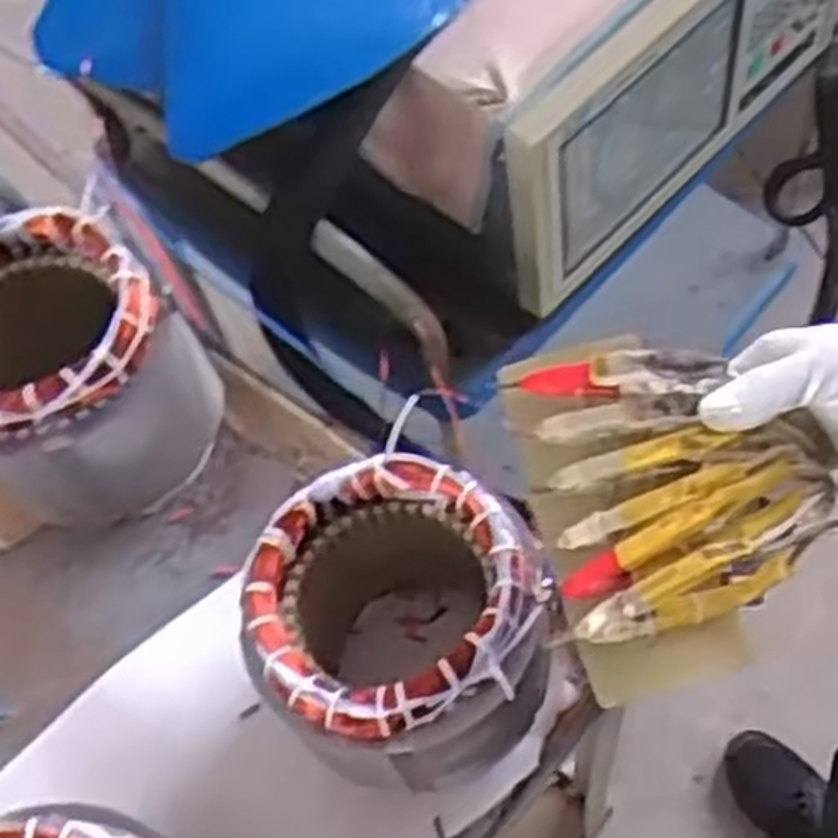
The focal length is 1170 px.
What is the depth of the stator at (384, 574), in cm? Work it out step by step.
Endpoints: (396, 453), (396, 787)
True size: about 18.5 cm
Size in the image = 787 - 453 = 334 px
Depth = focal length * true size / size in the image = 1170 * 18.5 / 334 = 64.8 cm
